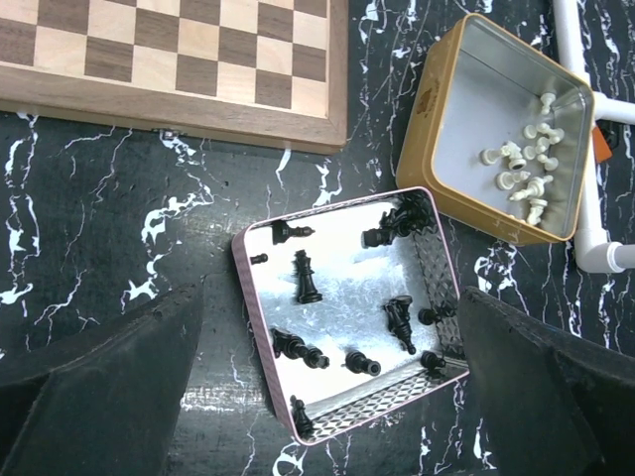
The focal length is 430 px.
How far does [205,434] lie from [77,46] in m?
0.30

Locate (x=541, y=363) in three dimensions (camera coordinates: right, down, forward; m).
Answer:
(0.047, 0.026, 0.087)

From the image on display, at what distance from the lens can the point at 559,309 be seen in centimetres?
47.8

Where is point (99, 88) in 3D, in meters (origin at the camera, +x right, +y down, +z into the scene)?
(-0.156, -0.107, 0.314)

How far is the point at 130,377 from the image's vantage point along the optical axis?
0.10 meters

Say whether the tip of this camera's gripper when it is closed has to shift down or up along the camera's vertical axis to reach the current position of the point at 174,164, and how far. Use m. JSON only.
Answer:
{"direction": "up", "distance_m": 0.078}

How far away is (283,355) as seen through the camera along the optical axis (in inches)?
14.16

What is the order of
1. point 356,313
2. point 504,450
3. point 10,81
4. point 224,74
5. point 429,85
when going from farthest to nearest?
1. point 429,85
2. point 356,313
3. point 224,74
4. point 10,81
5. point 504,450

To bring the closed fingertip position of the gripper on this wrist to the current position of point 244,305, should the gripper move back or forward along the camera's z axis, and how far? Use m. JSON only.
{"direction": "forward", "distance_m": 0.209}

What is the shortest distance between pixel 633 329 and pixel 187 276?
0.54 meters

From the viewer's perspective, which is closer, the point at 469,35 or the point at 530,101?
the point at 469,35

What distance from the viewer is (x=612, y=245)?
1.469 ft

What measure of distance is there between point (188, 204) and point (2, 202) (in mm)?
125

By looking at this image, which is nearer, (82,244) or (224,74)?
(82,244)

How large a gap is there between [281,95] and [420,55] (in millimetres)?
178

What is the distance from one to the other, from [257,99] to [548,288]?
37.5 centimetres

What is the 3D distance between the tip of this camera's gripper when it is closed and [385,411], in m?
0.23

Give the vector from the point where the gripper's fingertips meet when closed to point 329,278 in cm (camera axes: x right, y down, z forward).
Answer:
(0.7, 1.7, 23.2)

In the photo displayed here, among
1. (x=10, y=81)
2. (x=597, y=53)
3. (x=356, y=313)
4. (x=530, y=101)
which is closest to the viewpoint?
(x=10, y=81)

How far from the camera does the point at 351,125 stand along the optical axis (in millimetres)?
410

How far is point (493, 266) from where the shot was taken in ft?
1.48

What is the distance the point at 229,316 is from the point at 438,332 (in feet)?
0.66

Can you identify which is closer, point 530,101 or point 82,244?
point 82,244

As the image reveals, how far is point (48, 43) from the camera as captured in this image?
0.999ft

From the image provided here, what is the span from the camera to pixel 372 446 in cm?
38.3

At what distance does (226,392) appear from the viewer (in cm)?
34.6

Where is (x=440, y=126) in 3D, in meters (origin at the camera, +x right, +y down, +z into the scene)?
(0.109, -0.099, 0.376)
